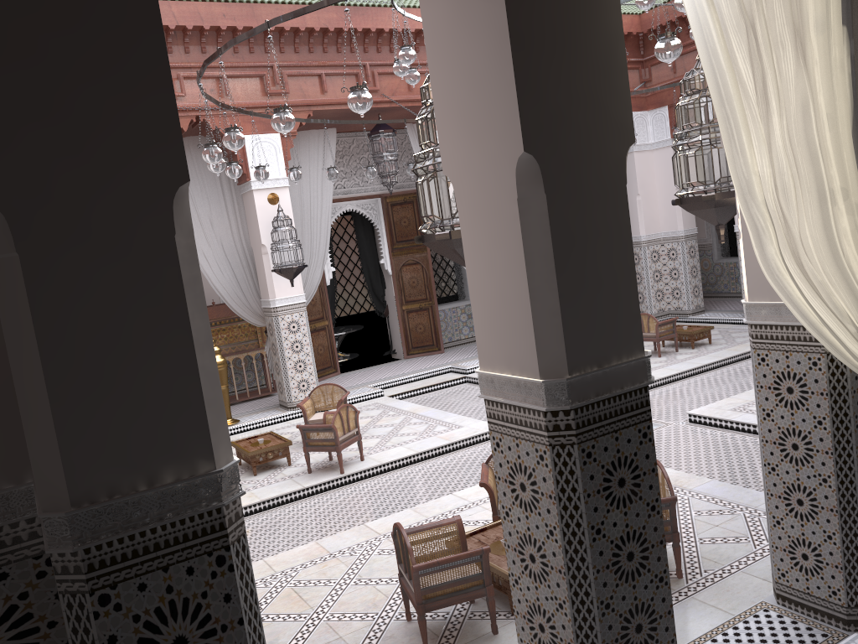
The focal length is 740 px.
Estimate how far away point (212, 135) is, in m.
3.15
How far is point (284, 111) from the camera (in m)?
2.36
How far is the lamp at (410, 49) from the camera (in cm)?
370.7
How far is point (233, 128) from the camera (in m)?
2.58
